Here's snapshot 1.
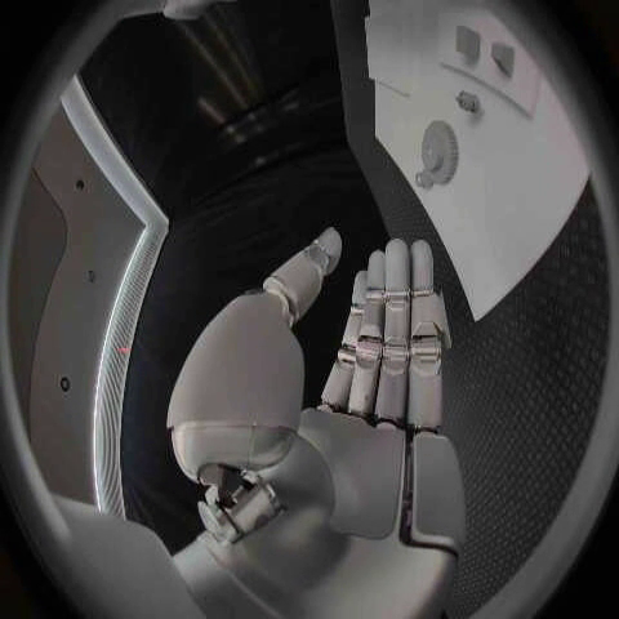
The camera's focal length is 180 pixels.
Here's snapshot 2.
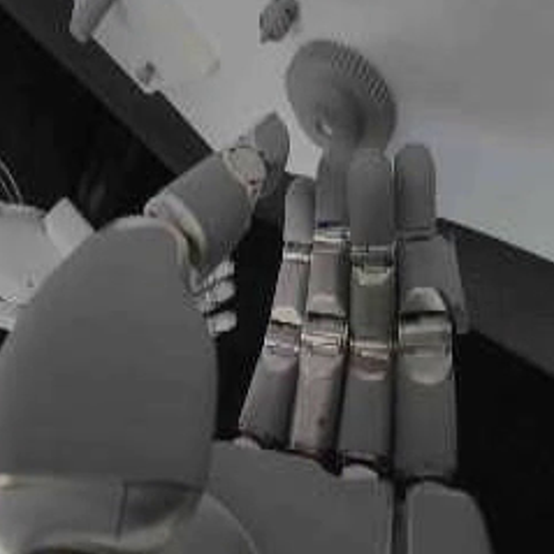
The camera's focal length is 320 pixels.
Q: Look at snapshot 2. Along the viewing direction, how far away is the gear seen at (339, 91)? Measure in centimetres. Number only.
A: 13.3
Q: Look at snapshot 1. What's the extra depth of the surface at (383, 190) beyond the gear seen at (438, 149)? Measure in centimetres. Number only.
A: 23.8
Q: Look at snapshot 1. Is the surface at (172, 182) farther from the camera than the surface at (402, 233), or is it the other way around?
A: surface at (172, 182)
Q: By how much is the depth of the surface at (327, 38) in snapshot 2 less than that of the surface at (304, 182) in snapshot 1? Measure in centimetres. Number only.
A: 95.6
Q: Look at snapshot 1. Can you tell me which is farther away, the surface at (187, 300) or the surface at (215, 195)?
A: surface at (215, 195)
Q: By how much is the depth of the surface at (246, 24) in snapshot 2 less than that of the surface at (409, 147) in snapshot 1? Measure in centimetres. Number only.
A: 5.0
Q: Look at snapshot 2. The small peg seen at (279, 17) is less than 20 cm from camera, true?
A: Yes
